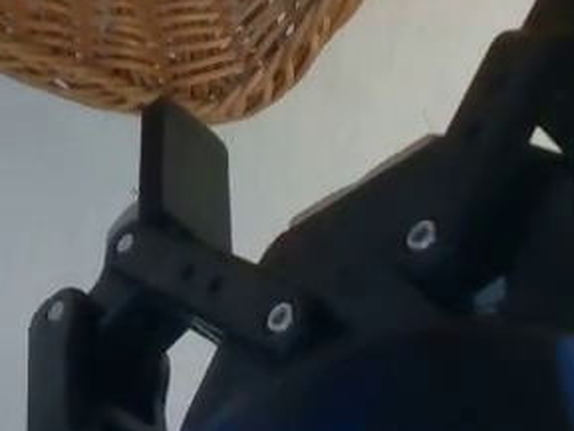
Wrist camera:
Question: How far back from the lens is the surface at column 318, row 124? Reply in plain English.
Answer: The camera is 49.2 cm from the surface at column 318, row 124.

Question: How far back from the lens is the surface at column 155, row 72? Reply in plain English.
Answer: The camera is 39.7 cm from the surface at column 155, row 72.

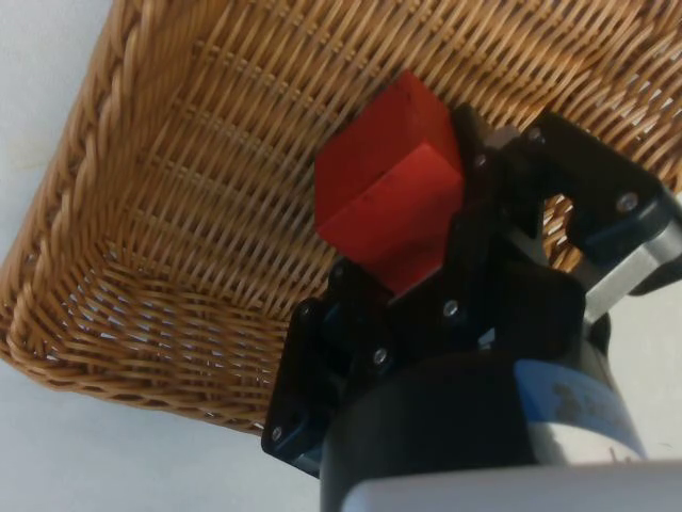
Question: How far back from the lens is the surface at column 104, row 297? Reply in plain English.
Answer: The camera is 28.6 cm from the surface at column 104, row 297.

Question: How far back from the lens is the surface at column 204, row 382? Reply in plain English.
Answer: The camera is 29.6 cm from the surface at column 204, row 382.

